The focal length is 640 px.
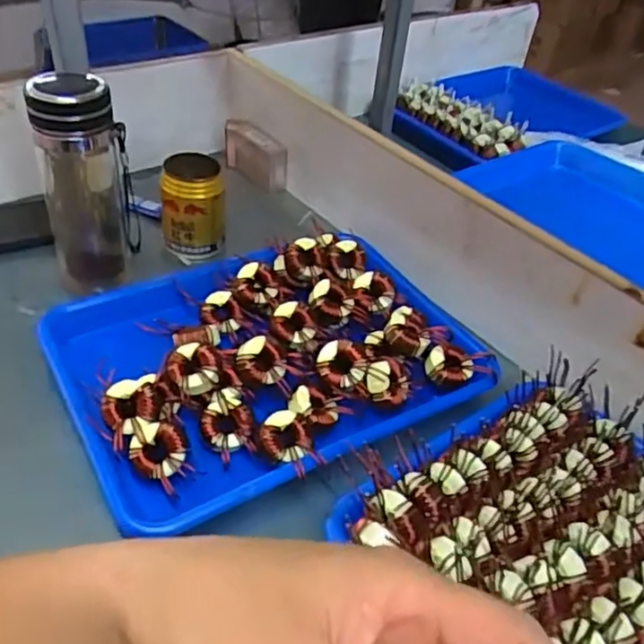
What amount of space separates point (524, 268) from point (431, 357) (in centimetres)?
11.5

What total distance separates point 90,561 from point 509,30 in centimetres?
111.0

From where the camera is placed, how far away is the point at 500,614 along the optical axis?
0.657 feet

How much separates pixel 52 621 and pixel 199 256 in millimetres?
494

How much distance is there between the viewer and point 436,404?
513mm

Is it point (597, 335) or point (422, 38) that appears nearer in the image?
point (597, 335)

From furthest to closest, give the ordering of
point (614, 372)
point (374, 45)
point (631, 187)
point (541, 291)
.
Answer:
point (374, 45), point (631, 187), point (541, 291), point (614, 372)

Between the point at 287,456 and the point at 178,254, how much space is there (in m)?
0.31

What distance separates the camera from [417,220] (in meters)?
0.62

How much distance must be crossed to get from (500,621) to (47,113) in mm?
483

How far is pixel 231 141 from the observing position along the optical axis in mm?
827

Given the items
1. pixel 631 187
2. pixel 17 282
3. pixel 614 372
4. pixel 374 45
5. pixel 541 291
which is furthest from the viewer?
pixel 374 45

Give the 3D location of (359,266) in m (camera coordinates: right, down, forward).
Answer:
(0.037, -0.055, 0.639)

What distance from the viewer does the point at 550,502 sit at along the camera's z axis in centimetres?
41.8

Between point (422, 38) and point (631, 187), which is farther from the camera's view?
point (422, 38)

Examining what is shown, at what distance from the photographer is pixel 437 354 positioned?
542mm

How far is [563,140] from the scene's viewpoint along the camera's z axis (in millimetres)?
777

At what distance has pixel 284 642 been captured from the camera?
0.630ft

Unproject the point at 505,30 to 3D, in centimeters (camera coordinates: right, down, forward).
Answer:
(31.1, -49.3, 108.6)

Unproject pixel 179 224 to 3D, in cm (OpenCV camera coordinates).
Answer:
(-14.6, -10.0, 65.9)

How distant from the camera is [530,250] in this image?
545 mm

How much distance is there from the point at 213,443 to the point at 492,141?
2.059 feet
